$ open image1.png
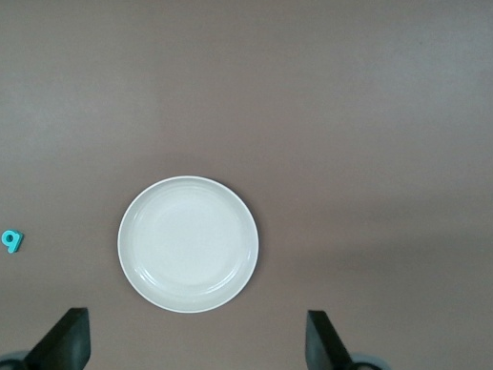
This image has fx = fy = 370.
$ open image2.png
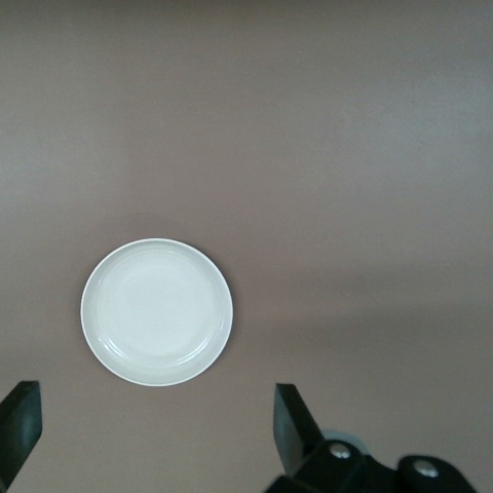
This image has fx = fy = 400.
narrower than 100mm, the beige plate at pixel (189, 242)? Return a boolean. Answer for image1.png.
False
